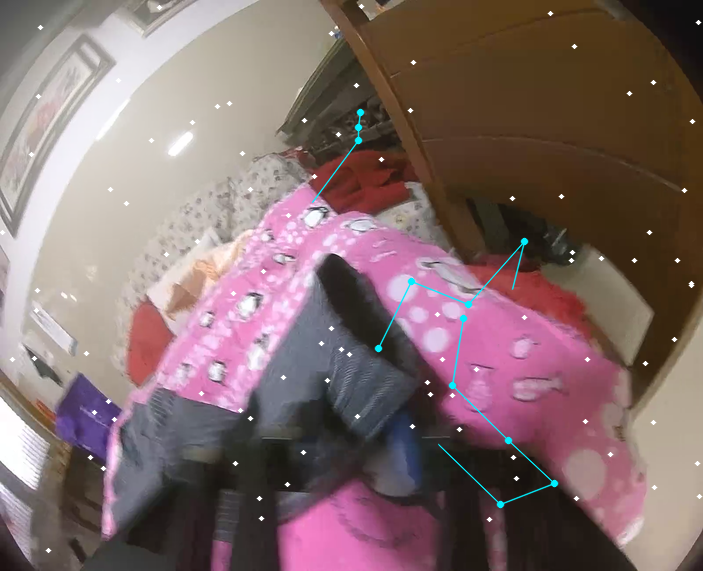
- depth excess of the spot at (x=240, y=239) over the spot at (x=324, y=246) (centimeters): 43.6
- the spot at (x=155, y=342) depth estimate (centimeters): 89.3
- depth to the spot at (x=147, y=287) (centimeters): 93.5
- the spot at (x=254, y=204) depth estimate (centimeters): 92.7
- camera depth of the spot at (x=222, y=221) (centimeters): 93.0
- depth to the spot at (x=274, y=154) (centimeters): 92.1
